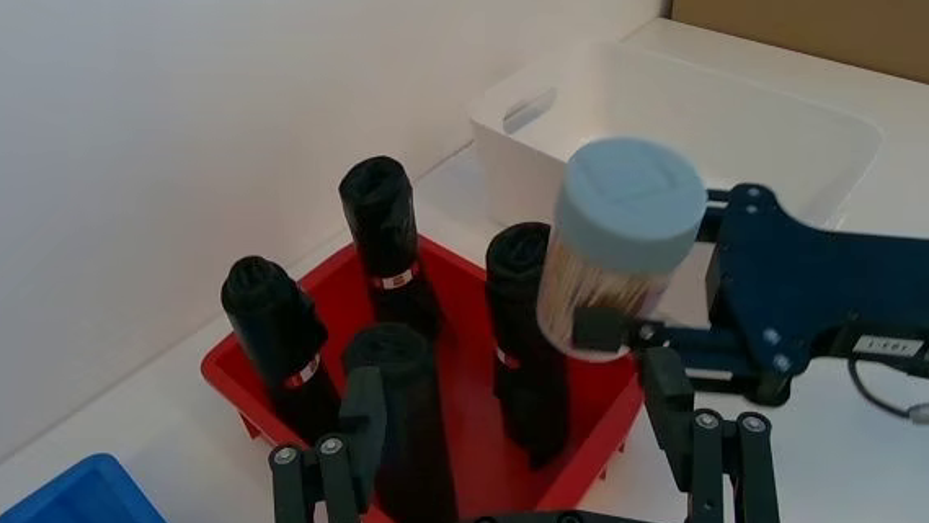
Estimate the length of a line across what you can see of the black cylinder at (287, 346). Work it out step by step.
Real span ~ 4.3 cm
Edges: (253, 365), (323, 327)
Span in the image = sqrt((323 - 253)**2 + (365 - 327)**2) = 80 px
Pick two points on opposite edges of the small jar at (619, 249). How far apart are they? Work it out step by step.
Real span ~ 8.4 cm
Edges: (590, 359), (648, 141)
Span in the image = sqrt((648 - 590)**2 + (359 - 141)**2) = 226 px
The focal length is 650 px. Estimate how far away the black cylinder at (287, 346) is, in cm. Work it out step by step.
Depth = focal length * real span / span in the image = 650 * 4.3 / 80 = 34.9 cm
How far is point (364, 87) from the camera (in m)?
0.582
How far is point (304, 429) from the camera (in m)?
0.403
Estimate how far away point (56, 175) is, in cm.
40.5
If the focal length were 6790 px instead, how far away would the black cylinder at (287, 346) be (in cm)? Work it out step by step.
Depth = focal length * real span / span in the image = 6790 * 4.3 / 80 = 365.0 cm
